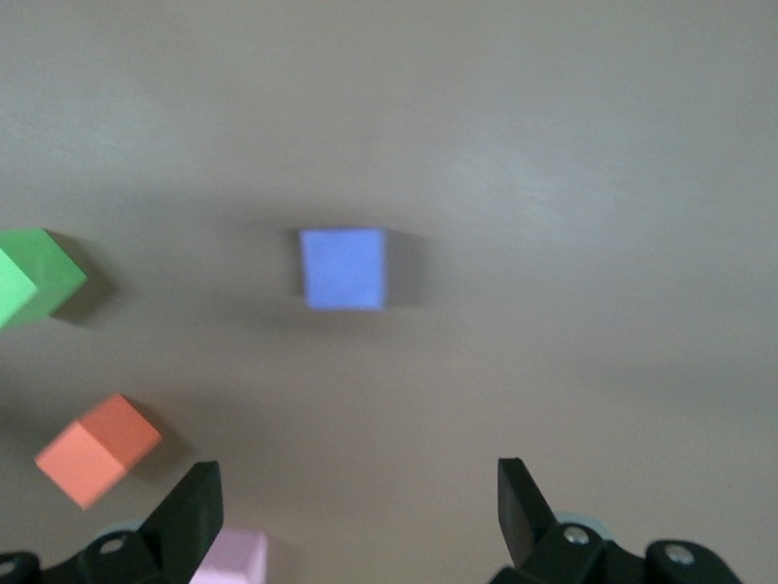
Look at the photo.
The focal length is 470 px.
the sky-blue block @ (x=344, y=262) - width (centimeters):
6.4
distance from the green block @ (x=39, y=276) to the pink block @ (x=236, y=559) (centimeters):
31.0
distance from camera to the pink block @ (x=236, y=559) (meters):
0.448
